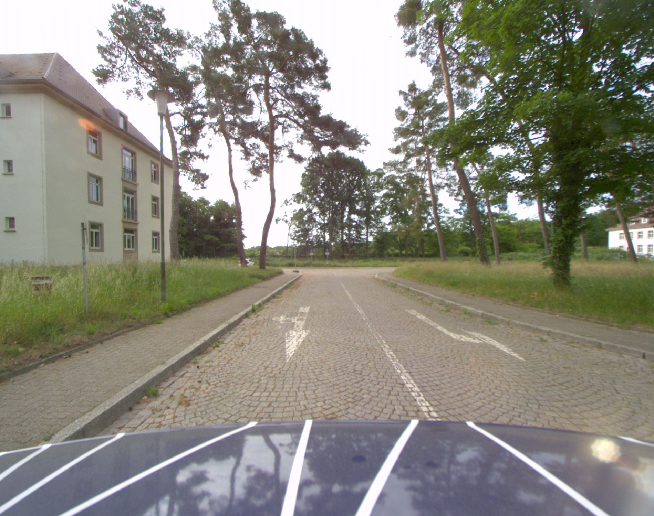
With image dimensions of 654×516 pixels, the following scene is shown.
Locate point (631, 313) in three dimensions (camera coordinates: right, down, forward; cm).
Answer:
(634, 116, 692)

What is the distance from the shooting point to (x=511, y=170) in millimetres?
10426

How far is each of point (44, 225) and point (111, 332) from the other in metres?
18.6

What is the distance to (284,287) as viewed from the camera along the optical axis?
52.5ft

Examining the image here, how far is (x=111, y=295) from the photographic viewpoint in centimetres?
700

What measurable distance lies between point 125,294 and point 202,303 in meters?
2.51

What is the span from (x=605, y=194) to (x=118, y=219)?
2946cm

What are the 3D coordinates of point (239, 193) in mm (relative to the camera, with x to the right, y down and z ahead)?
(-8786, -6398, 30904)

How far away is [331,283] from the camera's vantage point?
1953 centimetres

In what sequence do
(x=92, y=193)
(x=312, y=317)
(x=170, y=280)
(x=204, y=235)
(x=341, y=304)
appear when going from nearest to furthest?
1. (x=312, y=317)
2. (x=170, y=280)
3. (x=341, y=304)
4. (x=92, y=193)
5. (x=204, y=235)

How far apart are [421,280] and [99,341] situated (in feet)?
51.6

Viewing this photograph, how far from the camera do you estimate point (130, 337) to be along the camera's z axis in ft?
19.0

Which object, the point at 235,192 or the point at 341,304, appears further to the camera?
the point at 235,192

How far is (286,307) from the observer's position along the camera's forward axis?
1022 centimetres

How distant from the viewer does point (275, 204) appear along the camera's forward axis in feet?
81.1

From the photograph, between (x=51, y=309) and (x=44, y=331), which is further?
(x=51, y=309)

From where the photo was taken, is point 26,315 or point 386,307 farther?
point 386,307

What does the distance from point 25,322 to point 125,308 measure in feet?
8.51

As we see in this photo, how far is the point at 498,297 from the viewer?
1065 cm

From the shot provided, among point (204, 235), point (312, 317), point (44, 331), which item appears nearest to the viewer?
point (44, 331)

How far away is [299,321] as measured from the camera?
7923 mm

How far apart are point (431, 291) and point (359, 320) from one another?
7206 millimetres

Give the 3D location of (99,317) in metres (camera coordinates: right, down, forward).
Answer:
(-4.45, 1.16, 5.83)
